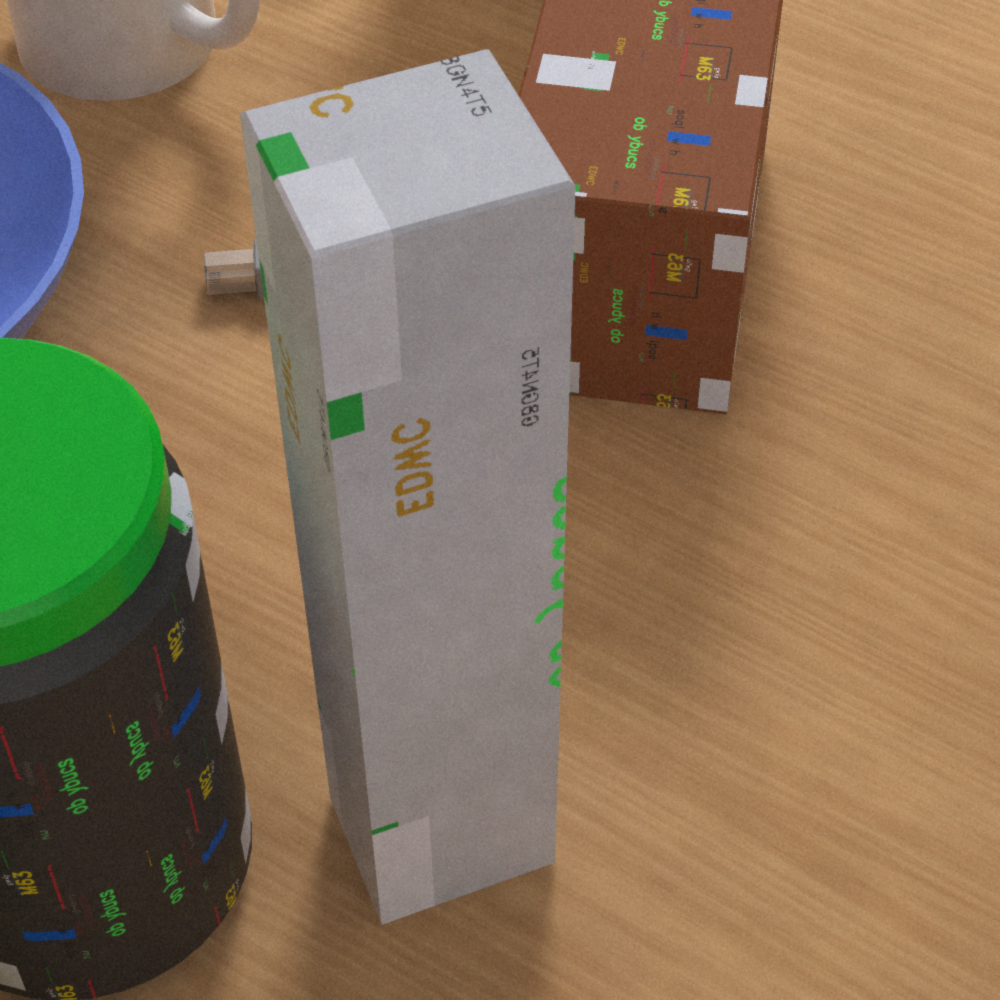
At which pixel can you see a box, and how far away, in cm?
[656, 183], 53.8 cm

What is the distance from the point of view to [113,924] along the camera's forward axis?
446mm

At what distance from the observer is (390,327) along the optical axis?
13.24 inches

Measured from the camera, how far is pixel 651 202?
0.53 meters

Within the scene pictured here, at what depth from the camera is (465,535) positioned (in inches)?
15.18

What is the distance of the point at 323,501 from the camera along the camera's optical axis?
1.241 feet

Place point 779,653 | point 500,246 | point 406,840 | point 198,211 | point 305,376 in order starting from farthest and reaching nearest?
point 198,211, point 779,653, point 406,840, point 305,376, point 500,246

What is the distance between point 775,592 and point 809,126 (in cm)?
19.2

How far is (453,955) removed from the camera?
48.0cm

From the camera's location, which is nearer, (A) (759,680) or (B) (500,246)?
(B) (500,246)

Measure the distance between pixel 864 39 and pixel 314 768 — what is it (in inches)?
13.26

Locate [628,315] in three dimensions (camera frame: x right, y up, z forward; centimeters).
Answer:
(3.5, 5.1, 56.4)

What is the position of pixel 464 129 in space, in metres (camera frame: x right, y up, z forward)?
(-0.006, 0.061, 0.336)

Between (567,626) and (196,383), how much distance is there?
0.14m

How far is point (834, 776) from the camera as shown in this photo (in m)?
0.51

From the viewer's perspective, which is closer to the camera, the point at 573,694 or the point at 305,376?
the point at 305,376

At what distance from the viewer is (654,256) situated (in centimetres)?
54.5

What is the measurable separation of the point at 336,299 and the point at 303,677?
0.22m
